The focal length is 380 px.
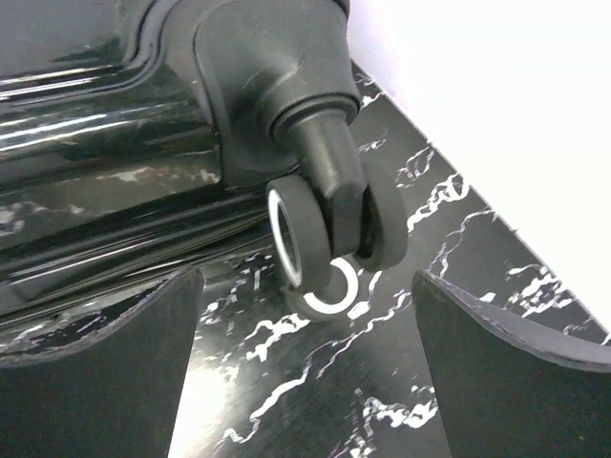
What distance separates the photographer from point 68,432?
6.8 cm

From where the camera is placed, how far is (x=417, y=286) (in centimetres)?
14.3

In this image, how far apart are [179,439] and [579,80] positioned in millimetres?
393

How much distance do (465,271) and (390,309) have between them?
3.51 inches

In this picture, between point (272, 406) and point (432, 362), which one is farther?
point (272, 406)

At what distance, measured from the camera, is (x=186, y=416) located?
301 mm

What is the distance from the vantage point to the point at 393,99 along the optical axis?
1.347ft

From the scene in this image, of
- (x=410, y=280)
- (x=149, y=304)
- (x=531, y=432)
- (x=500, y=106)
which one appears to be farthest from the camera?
(x=410, y=280)

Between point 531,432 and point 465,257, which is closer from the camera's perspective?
point 531,432

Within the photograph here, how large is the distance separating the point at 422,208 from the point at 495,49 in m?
0.16

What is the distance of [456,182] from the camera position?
398 mm

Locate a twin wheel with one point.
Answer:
(309, 231)

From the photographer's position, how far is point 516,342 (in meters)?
0.08

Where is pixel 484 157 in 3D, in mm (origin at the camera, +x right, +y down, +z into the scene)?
(170, -73, 362)

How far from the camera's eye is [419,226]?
0.38m

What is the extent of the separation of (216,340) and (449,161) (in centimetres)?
29.8

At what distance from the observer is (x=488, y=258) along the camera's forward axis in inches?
15.00

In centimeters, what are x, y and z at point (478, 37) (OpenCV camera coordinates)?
(13.0, -15.0, 28.3)
